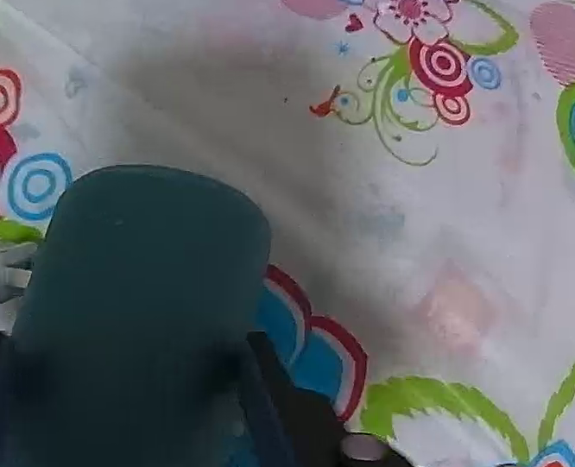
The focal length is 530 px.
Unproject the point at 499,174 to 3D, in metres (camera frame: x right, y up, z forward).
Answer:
(0.085, 0.021, 0.198)

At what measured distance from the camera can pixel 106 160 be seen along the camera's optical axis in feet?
0.610

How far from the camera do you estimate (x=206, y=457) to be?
0.109 meters

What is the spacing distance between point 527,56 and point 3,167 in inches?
9.13

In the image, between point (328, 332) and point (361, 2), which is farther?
point (361, 2)

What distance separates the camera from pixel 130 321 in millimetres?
106

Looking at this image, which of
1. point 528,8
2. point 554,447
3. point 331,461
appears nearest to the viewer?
point 331,461

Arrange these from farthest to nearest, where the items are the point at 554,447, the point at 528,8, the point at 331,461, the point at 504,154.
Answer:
the point at 528,8, the point at 504,154, the point at 554,447, the point at 331,461

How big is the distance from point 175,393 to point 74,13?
181mm

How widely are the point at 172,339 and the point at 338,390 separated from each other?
77 millimetres

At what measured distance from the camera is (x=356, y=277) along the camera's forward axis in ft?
0.589

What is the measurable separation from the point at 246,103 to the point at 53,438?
14.2cm

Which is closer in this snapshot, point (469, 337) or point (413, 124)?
point (469, 337)

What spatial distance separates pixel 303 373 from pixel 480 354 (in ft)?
0.208

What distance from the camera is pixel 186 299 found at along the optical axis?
0.371 feet

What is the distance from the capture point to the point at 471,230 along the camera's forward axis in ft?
0.621

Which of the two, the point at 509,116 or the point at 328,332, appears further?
the point at 509,116

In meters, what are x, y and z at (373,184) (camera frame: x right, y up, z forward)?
(0.032, 0.017, 0.191)

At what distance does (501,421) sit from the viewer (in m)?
0.168

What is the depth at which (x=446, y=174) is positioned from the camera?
0.195 metres

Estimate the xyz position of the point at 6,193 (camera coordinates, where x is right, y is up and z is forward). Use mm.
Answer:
(-104, 15, 178)

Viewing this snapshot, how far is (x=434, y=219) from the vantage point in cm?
18.9
